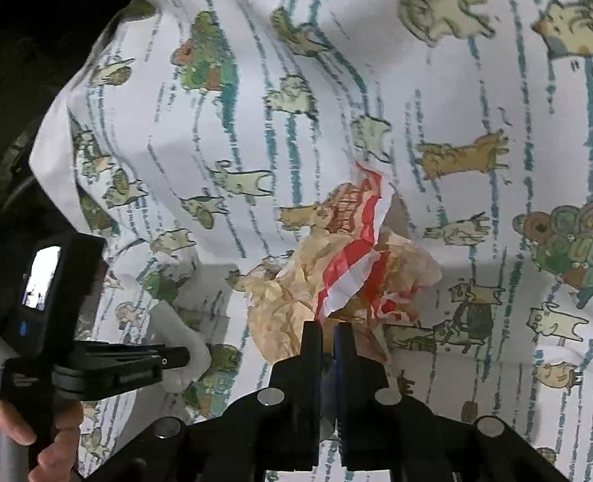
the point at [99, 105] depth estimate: 0.256 meters
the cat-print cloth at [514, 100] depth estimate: 0.098 meters
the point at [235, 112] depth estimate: 0.235 meters
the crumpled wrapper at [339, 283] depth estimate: 0.132 meters
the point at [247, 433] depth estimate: 0.066 meters
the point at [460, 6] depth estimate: 0.082 meters
